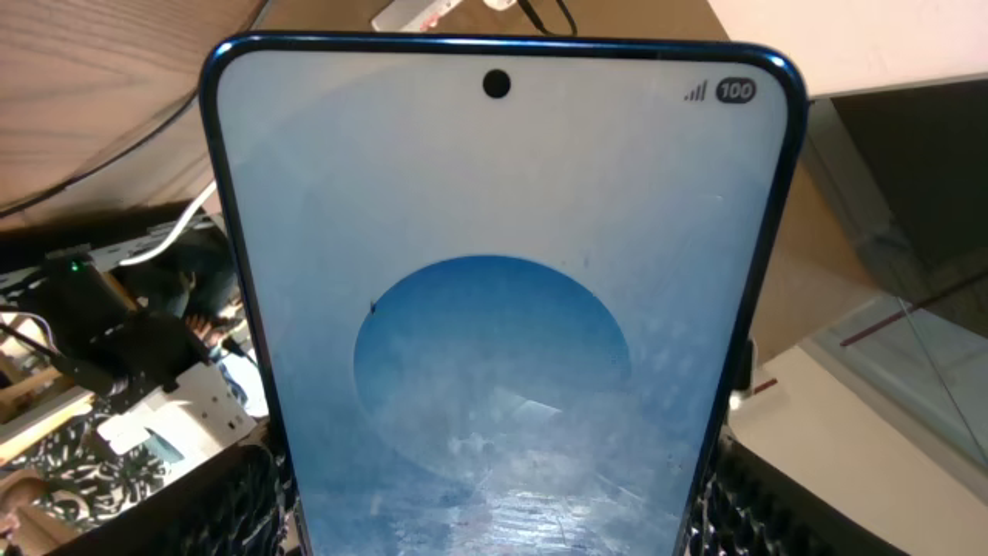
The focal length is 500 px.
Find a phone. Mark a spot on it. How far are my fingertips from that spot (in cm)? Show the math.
Where the fingertips would meet: pixel (493, 456), depth ~ 9.5 cm
Phone: pixel (502, 198), depth ~ 6.9 cm
Ahead = object depth - fingertip depth = 6.9 - 9.5 = -2.6 cm
Right of the fingertips ~ 0.2 cm
Down from the fingertips ~ -4.5 cm
Distance = sqrt(ahead**2 + right**2 + down**2) = sqrt((-2.6)**2 + 0.2**2 + (-4.5)**2) = 5.2 cm
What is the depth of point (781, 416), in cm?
221.7
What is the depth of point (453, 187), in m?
0.069
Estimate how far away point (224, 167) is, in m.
0.069
